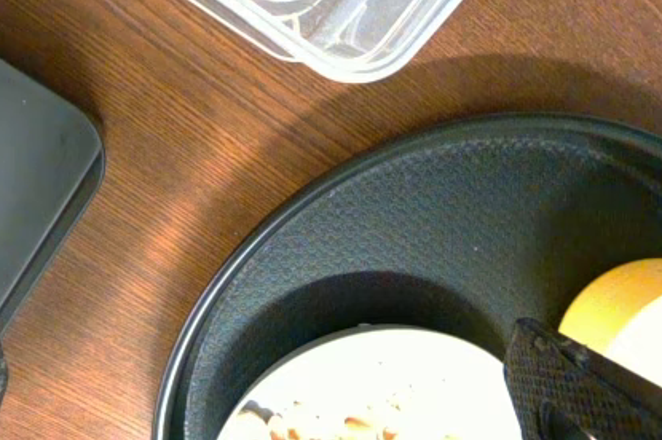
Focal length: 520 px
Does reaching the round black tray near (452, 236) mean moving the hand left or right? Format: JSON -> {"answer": "right"}
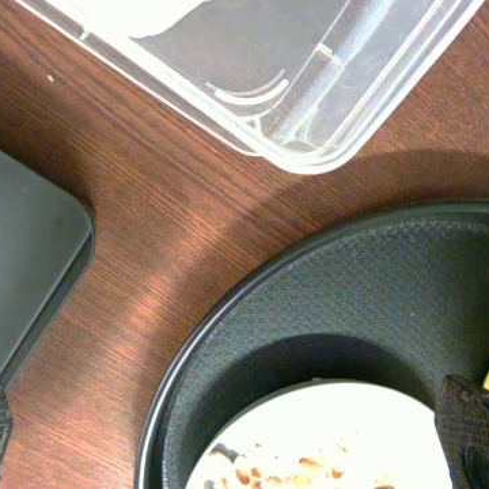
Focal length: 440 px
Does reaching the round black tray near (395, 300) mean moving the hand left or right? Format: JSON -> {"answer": "right"}
